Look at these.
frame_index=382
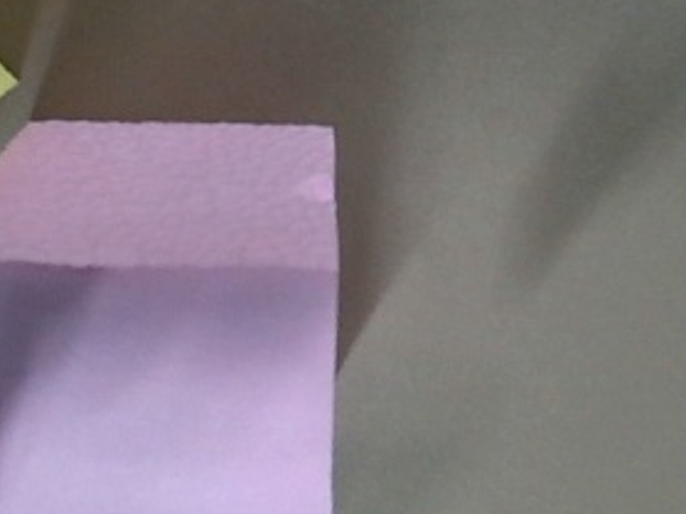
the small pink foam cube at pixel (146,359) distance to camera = 13 centimetres
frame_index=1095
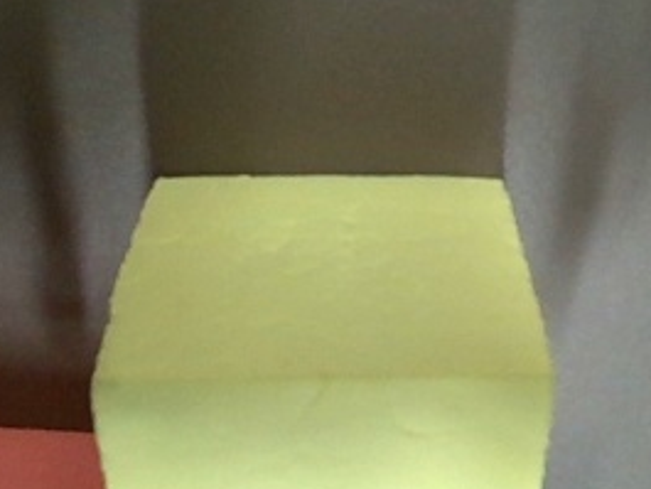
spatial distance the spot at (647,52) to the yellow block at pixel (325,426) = 9 centimetres
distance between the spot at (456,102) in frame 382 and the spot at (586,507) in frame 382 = 10 centimetres
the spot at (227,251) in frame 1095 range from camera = 15 centimetres
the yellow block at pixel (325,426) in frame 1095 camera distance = 12 centimetres
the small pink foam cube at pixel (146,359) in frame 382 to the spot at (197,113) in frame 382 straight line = 7 centimetres
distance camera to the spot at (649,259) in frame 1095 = 18 centimetres
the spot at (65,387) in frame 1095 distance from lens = 20 centimetres
